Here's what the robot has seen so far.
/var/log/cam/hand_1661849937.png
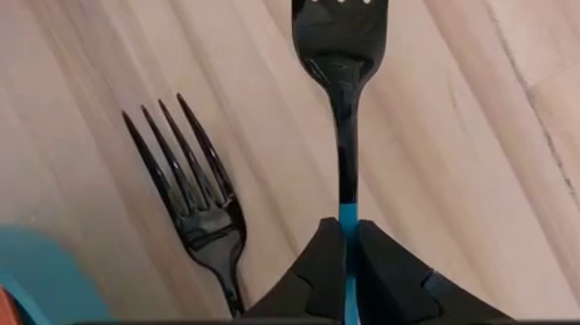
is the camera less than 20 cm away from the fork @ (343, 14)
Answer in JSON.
{"estimate": true}

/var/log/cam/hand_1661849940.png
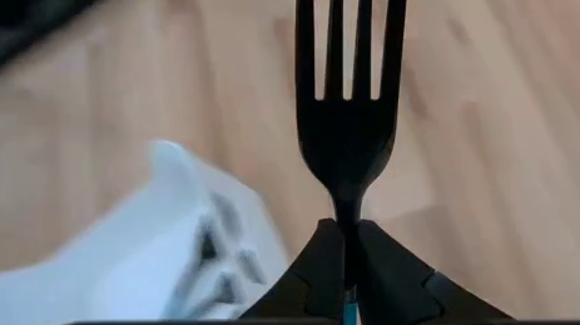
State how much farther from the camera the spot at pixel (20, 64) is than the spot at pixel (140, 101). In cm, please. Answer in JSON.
{"estimate_cm": 10.6}

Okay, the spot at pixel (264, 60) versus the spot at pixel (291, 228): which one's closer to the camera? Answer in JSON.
{"estimate": "spot at pixel (291, 228)"}

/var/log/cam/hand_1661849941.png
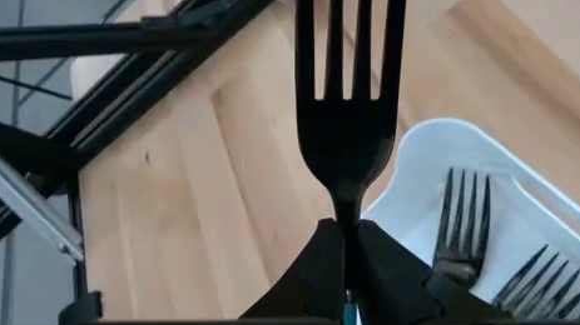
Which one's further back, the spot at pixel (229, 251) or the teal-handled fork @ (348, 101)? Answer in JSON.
{"estimate": "spot at pixel (229, 251)"}

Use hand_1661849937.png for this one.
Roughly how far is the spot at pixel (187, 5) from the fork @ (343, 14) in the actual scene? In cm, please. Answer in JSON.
{"estimate_cm": 7.5}

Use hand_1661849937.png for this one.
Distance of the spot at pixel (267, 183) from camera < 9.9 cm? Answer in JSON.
{"estimate": false}

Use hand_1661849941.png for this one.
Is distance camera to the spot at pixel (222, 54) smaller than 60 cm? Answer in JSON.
{"estimate": true}

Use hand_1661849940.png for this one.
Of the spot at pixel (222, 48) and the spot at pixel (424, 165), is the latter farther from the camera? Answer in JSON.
{"estimate": false}

